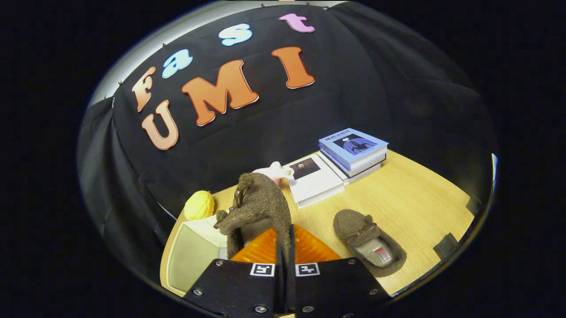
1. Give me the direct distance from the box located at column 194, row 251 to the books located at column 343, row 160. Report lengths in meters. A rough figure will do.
I'd say 0.53 m.
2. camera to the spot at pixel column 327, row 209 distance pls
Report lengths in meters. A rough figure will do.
I'd estimate 0.39 m.
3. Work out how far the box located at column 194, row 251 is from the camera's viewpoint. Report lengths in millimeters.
Estimated at 252 mm.
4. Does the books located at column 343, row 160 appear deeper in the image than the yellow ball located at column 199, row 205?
nope
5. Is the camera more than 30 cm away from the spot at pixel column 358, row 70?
yep
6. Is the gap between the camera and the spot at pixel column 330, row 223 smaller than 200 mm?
nope
